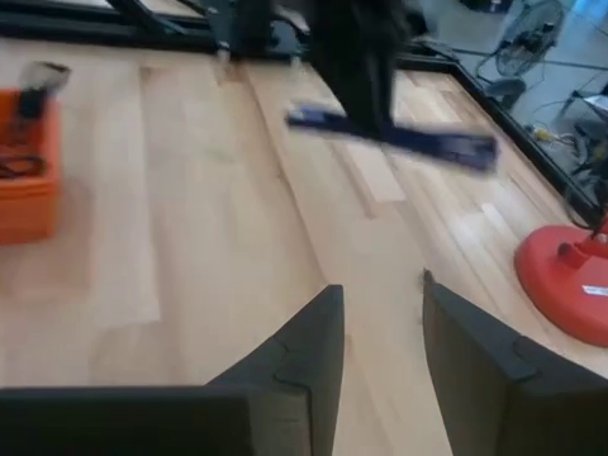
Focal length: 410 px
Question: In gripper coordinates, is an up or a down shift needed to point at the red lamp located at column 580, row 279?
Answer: Down

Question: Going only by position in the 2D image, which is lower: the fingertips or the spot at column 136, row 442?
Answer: The spot at column 136, row 442

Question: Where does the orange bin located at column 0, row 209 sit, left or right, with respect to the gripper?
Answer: Left

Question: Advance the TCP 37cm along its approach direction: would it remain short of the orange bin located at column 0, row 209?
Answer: No

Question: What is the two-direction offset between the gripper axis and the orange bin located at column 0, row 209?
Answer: Left by 25.1cm, down by 2.9cm

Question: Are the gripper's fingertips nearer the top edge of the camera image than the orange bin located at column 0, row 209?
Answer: No

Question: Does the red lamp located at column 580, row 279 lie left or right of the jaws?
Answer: Right

